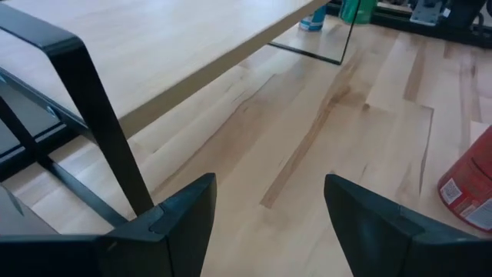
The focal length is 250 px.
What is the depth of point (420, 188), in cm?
25.4
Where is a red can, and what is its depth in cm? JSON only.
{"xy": [465, 183], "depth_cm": 21.3}
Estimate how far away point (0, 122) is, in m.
0.288
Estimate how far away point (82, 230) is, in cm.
21.6
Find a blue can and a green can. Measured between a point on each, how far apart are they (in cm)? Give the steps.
Blue can: at (313, 25), depth ≈ 52.8 cm
Green can: at (346, 14), depth ≈ 50.8 cm
Gap in the image plane ≈ 6.5 cm
Depth gap = 52.8 - 50.8 = 2.0 cm
Total distance = sqrt(gap in the image plane^2 + depth gap^2) = sqrt(6.5^2 + 2.0^2) = 6.8 cm
